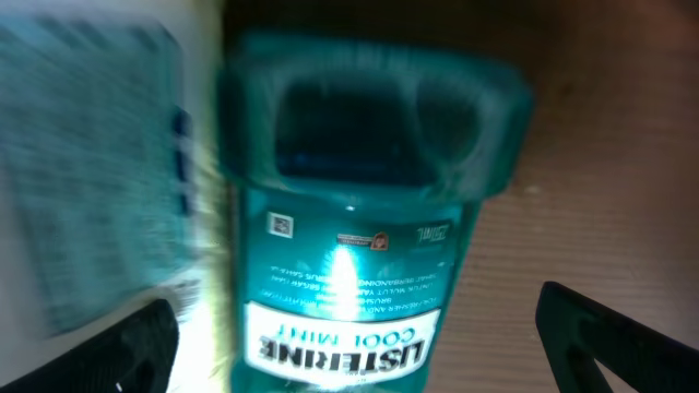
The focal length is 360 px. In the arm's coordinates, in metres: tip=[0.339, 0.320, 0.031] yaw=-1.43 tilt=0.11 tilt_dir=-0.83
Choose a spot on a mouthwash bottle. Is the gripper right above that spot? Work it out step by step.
Mouthwash bottle: at (350, 251)
Going straight down, the gripper lands at: (344, 318)
Offset right in the image ≈ 0.002 m
Offset up in the image ≈ 0.021 m
Image right, in the arm's axes = (cos(yaw), sin(yaw)) = (cos(-1.43), sin(-1.43)) = (0.140, -0.990)
Image up, in the arm's axes = (-sin(yaw), cos(yaw)) = (0.990, 0.140)
Move = offset right * image right + offset up * image up = 0.002 * (0.140, -0.990) + 0.021 * (0.990, 0.140) = (0.021, 0.001) m
New position = tip + move = (0.339, 0.320) + (0.021, 0.001) = (0.360, 0.321) m
Distance to move = sqrt(0.021^2 + 0.001^2) = 0.021 m
Lined up (within 0.02 m)? 0.021 >= 0.02, so no
